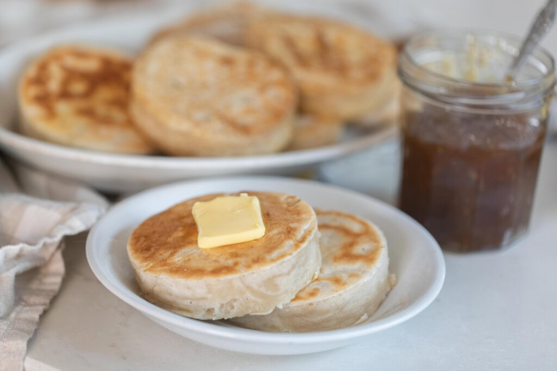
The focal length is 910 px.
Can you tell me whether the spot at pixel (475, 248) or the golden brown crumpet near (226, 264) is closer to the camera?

The golden brown crumpet near (226, 264).

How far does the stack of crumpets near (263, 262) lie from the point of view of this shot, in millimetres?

392 millimeters.

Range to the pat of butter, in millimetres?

414 millimeters.

